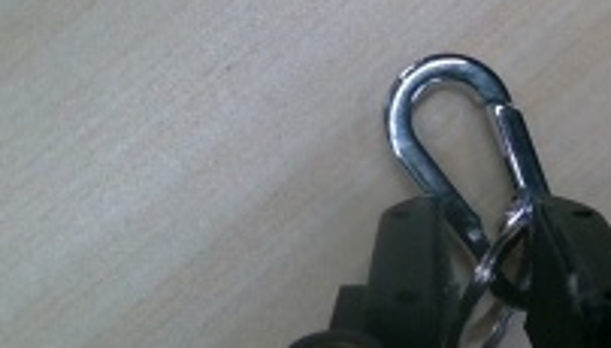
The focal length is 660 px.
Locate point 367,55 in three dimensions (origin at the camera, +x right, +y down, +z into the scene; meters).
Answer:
(0.011, -0.021, 0.119)

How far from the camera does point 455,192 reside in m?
0.111

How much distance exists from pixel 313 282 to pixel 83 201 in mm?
42

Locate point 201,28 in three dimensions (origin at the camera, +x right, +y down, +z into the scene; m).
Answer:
(-0.017, -0.025, 0.120)

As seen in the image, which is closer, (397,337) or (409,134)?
(397,337)

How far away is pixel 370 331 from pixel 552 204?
0.036 meters

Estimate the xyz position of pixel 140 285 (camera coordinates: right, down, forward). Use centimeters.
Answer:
(-2.8, 2.0, 12.2)

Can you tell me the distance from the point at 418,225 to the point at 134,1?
2.59 inches

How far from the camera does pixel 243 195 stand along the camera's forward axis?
120mm

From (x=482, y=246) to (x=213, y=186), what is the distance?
4.9 cm

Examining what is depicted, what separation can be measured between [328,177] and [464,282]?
0.033 meters

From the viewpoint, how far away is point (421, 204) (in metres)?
0.098

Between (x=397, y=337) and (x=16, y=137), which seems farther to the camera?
(x=16, y=137)

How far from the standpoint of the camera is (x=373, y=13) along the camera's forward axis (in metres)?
0.119

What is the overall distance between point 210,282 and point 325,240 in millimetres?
22

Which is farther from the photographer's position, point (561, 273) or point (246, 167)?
point (246, 167)

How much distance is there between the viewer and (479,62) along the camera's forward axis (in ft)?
0.378

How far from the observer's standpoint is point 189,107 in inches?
4.75

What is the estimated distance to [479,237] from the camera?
0.323 feet

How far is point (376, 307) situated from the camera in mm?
72

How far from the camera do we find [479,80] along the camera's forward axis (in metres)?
0.115
